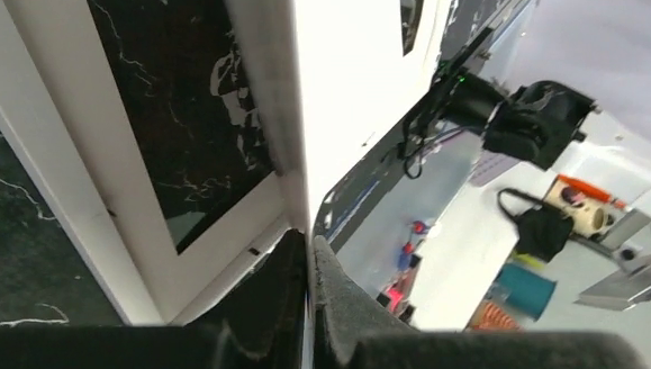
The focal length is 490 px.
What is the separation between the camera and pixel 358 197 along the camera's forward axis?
512mm

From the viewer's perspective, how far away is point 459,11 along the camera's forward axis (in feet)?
1.569

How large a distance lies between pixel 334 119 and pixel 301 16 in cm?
11.1

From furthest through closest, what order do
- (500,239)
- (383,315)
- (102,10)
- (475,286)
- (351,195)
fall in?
(500,239) > (475,286) > (351,195) > (102,10) > (383,315)

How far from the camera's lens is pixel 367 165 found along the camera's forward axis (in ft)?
1.602

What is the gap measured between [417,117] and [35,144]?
1.403 ft

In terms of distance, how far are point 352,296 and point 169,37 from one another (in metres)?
0.149

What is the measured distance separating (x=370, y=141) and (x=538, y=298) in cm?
264.2

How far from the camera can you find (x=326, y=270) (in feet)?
0.348

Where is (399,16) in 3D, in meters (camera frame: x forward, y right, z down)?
(0.363, 0.055, -0.126)

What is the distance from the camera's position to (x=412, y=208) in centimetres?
77.5

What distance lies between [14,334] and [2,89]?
146 mm

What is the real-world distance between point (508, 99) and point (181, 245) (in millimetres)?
409

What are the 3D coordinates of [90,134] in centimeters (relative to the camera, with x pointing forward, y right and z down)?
(18.4, -9.1, -1.9)

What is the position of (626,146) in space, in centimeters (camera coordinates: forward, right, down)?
(48.3, 29.7, -3.7)

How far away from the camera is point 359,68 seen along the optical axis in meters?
0.358

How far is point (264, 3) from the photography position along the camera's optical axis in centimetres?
24.1

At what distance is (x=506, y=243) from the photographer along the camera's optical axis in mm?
2831

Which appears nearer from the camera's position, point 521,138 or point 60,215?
point 60,215

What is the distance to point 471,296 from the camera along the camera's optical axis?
261.0cm

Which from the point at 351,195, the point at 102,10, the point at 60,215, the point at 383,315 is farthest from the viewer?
the point at 351,195

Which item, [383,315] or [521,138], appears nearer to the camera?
[383,315]

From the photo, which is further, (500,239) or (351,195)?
(500,239)
